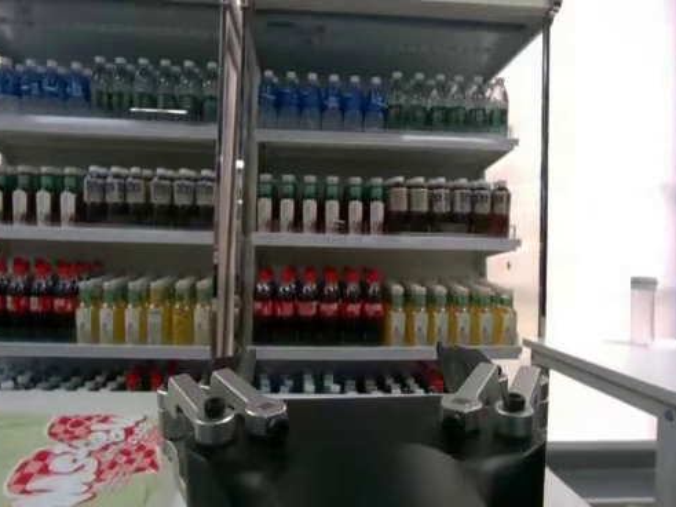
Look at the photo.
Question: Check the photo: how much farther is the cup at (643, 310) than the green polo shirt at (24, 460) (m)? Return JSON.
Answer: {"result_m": 0.85}

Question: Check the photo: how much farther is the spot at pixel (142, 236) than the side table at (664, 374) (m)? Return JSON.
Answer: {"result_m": 0.46}

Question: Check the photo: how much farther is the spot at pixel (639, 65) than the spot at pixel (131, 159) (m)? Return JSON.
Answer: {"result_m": 0.42}

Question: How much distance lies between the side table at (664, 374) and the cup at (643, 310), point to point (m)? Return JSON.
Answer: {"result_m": 0.40}

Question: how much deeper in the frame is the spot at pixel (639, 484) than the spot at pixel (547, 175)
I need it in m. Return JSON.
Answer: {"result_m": 0.59}

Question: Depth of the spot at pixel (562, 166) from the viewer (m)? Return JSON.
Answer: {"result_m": 2.09}

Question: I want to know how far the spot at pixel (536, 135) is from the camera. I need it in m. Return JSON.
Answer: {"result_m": 1.96}

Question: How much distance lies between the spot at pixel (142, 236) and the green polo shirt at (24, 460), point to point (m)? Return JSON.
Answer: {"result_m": 1.04}

